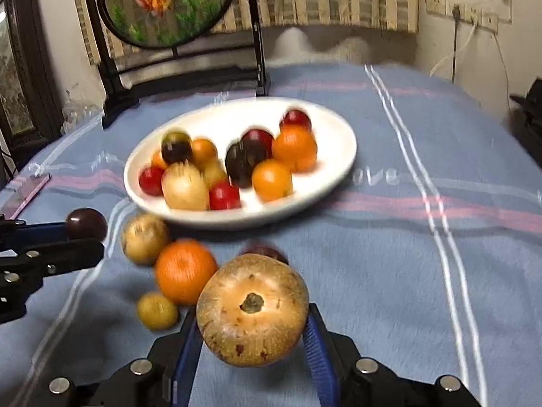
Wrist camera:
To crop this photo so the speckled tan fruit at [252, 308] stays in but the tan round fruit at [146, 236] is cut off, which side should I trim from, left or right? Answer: Left.
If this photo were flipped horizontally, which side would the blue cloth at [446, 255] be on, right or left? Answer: Left.
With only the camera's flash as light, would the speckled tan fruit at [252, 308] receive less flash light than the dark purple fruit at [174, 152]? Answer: No.
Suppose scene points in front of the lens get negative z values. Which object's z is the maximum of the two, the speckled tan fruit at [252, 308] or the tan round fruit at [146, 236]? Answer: The speckled tan fruit.
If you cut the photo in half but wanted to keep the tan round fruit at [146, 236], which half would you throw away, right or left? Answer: Right.
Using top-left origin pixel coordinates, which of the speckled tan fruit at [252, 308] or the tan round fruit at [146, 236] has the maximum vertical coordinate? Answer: The speckled tan fruit.
